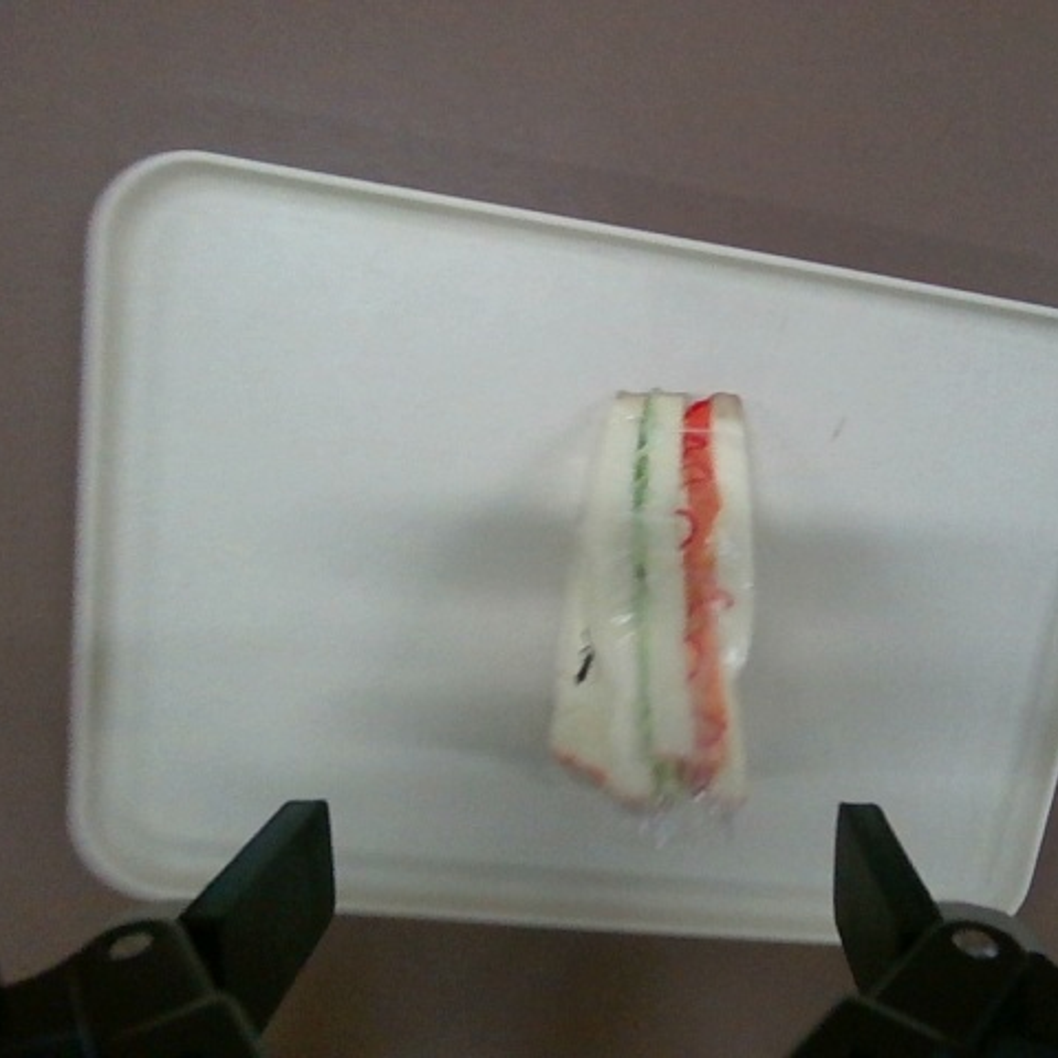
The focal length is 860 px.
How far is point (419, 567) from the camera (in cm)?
31.5
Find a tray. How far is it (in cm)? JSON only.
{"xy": [272, 441], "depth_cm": 30.0}
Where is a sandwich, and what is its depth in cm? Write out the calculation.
Location: (662, 629)
Opposite edges: (644, 810), (667, 394)
Size in the image = √((667 − 644)² + (810 − 394)²) = 417 px
Physical size ≈ 14.5 cm
Distance = focal length × physical size ÷ size in the image = 860 × 14.5 ÷ 417 = 29.9 cm
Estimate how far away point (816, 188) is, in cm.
30.8
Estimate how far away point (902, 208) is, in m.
0.313
